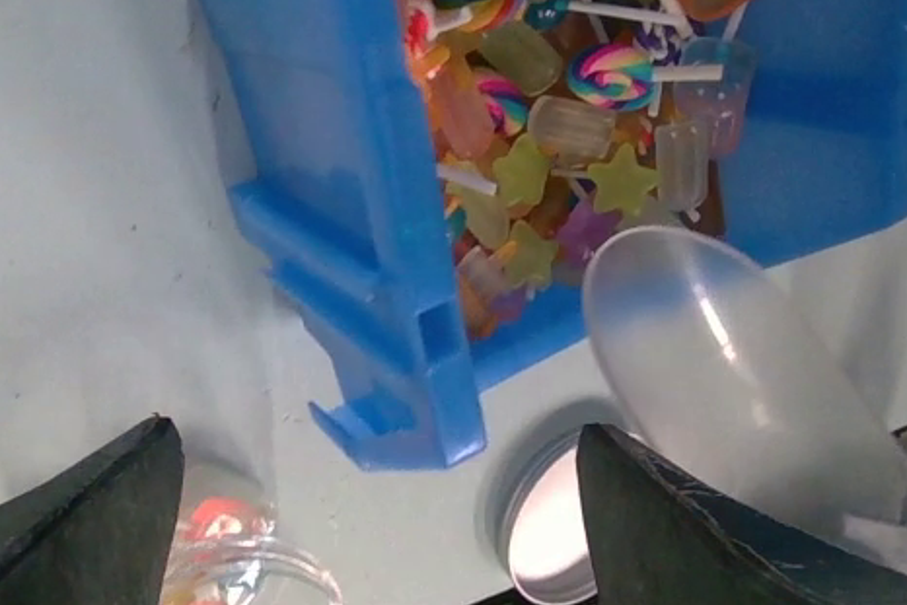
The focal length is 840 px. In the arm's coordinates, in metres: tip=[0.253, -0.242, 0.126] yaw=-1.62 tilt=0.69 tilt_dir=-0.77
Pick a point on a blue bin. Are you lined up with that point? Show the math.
Blue bin: pixel (361, 209)
Spot straight below the gripper: (184, 264)
Error right in the image ~ 0.009 m
Error up in the image ~ 0.035 m
Image right, in the arm's axes = (cos(yaw), sin(yaw)) = (cos(-1.62), sin(-1.62)) = (-0.049, -0.999)
Image up, in the arm's axes = (-sin(yaw), cos(yaw)) = (0.999, -0.049)
Move = error right * image right + error up * image up = 0.009 * (-0.049, -0.999) + 0.035 * (0.999, -0.049) = (0.035, -0.011) m
Target = tip + move = (0.253, -0.242) + (0.035, -0.011) = (0.288, -0.253) m
Distance to move = sqrt(0.035**2 + (-0.011)**2) = 0.037 m
Lined up (within 0.02 m)? 0.037 >= 0.02, so no
